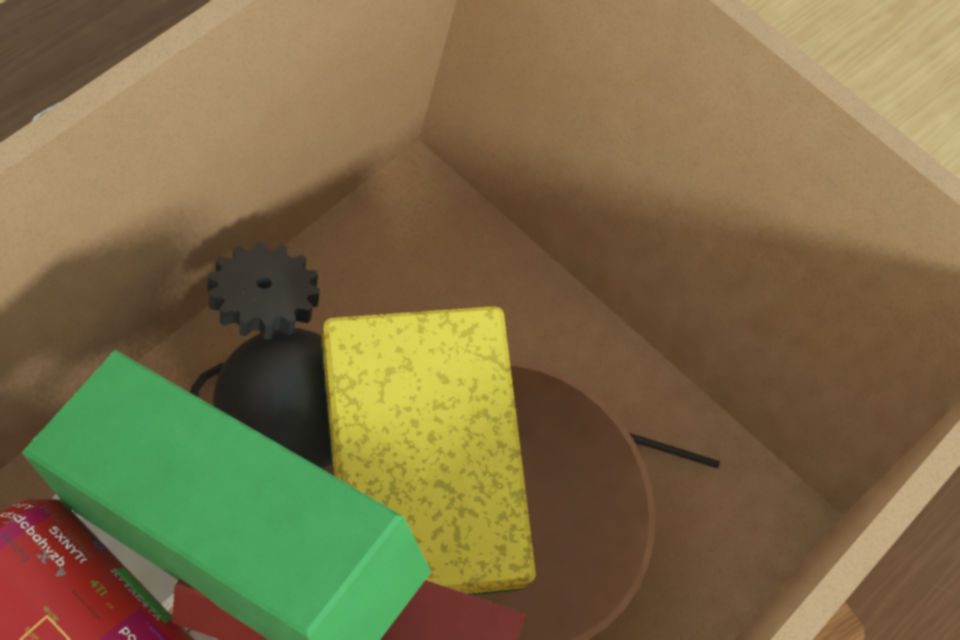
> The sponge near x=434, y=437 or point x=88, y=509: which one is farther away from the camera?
The sponge near x=434, y=437.
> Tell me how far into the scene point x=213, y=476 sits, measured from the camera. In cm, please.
Roughly 52.2 centimetres.
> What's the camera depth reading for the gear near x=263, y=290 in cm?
Roughly 69.2 centimetres.
